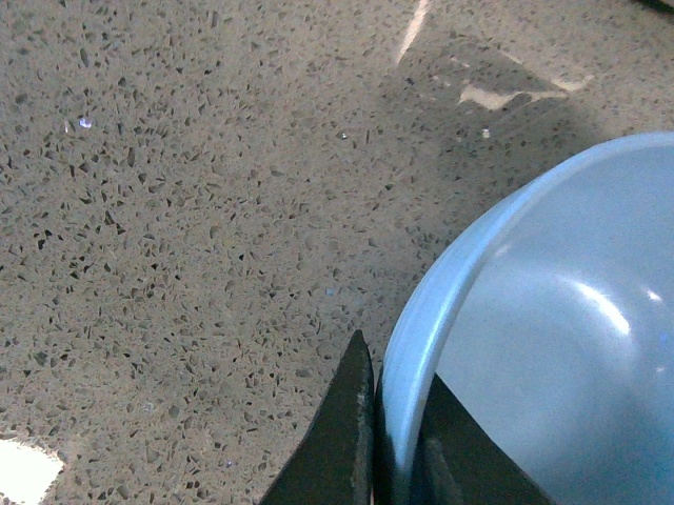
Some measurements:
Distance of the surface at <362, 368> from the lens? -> 3.3 inches
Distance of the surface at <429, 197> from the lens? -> 5.6 inches
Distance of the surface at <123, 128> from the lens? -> 4.8 inches
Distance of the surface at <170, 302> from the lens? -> 4.7 inches
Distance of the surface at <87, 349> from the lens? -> 4.5 inches
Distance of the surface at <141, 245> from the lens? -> 4.7 inches
